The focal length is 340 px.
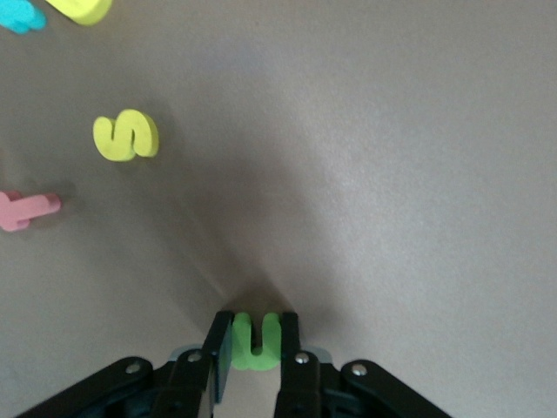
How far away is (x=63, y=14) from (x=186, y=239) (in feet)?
0.37

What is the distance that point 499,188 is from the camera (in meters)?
0.15

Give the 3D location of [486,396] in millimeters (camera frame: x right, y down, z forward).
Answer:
(100, 91, 163)

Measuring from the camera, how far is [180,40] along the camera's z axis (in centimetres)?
14.6

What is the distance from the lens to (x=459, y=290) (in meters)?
0.16

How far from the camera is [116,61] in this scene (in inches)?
5.79

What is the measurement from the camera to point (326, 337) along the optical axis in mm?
160

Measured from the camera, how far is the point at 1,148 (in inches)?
5.92

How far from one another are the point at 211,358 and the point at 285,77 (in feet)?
0.39

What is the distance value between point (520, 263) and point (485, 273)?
17 mm

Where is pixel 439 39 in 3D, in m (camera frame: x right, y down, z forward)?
(0.070, -0.075, 0.147)

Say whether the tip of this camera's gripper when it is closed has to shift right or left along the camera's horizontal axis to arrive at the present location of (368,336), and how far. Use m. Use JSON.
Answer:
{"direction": "right", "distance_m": 0.053}

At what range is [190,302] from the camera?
15.8cm

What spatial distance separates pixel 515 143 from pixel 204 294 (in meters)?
0.16

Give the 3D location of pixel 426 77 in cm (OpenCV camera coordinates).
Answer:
(6.5, -5.9, 14.8)

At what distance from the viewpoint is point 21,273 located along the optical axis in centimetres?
15.6

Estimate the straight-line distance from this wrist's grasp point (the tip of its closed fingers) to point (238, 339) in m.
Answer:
0.02

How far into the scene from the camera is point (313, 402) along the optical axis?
8.9 cm

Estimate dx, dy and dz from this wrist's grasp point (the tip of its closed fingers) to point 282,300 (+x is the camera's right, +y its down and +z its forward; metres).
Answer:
(0.012, -0.017, -0.006)

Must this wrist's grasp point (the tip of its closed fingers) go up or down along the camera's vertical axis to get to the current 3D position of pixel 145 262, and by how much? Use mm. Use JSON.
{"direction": "up", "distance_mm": 36}

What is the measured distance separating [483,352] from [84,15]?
0.24 m

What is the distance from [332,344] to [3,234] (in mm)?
162
